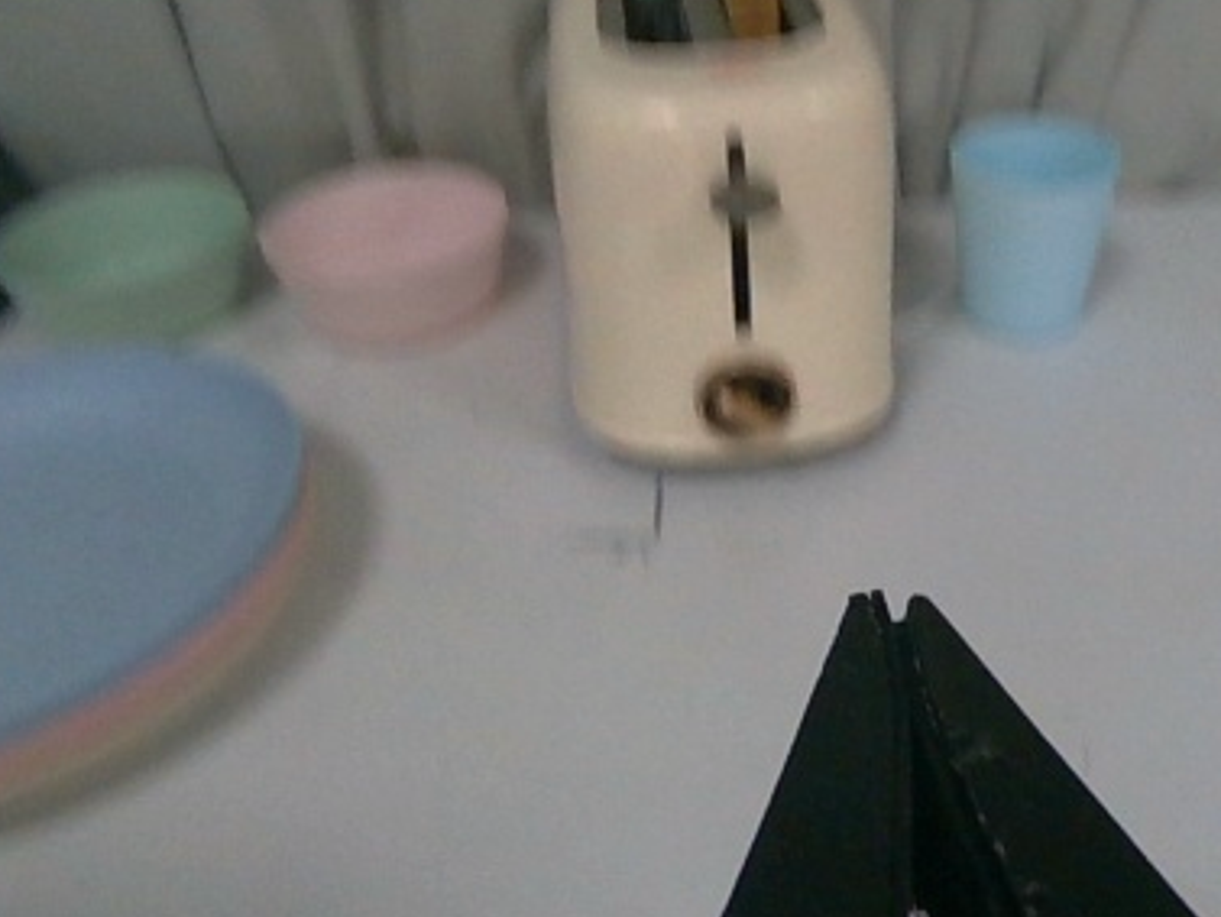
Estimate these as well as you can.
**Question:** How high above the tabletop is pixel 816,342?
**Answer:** 0.063 metres

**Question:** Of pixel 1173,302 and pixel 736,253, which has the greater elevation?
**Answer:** pixel 736,253

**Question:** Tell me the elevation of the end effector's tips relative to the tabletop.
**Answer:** 0.261 metres

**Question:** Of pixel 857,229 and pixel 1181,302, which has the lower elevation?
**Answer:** pixel 1181,302

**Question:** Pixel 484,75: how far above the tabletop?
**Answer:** 0.090 metres

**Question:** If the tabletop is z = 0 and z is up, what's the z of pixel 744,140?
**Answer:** 0.147 metres

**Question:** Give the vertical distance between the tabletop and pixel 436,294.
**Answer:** 0.024 metres

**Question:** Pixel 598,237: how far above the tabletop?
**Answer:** 0.107 metres

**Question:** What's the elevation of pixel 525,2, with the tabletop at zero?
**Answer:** 0.127 metres

